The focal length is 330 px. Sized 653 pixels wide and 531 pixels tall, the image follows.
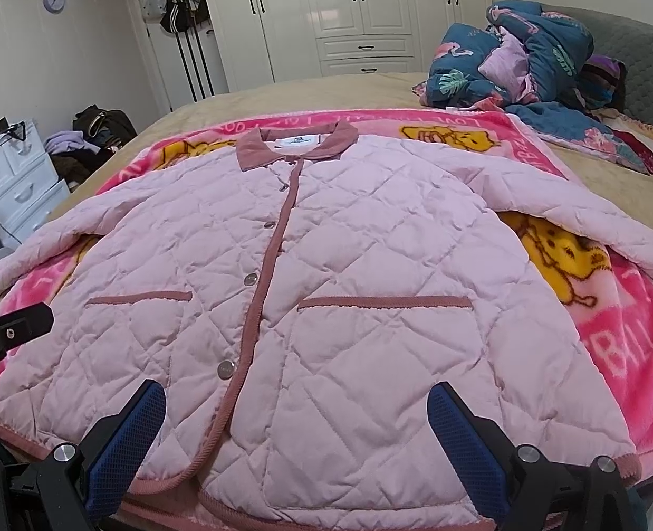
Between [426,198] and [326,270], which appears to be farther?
[426,198]

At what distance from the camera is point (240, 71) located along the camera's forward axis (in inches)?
90.46

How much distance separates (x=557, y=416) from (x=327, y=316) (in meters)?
0.184

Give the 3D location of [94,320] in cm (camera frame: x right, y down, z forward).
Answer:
(-23.2, 5.1, 26.1)

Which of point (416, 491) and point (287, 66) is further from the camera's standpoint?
point (287, 66)

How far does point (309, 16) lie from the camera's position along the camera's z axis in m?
2.014

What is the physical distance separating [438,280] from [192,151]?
68.3cm

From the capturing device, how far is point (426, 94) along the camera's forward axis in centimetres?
88.7

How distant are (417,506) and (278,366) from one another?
130mm

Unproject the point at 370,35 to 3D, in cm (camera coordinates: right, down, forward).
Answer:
(39.6, -187.4, 213.4)

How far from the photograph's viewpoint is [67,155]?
1282mm

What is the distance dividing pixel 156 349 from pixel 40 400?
13.6cm

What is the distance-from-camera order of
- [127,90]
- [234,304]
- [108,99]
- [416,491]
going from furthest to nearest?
[127,90] → [108,99] → [234,304] → [416,491]

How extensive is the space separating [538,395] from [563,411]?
23 mm

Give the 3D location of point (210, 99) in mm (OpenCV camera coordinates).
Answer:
(-606, -925, 1527)

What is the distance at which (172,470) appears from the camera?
6.27 inches

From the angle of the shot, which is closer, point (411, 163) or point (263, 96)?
point (411, 163)

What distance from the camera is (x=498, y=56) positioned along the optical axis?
80.3 centimetres

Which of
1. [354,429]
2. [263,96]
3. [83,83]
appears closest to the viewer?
[354,429]

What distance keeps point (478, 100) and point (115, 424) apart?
1.066 m

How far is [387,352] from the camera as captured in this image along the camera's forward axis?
0.213 metres

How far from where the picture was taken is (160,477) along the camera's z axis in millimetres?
156

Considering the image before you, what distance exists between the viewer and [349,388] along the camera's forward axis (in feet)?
0.634
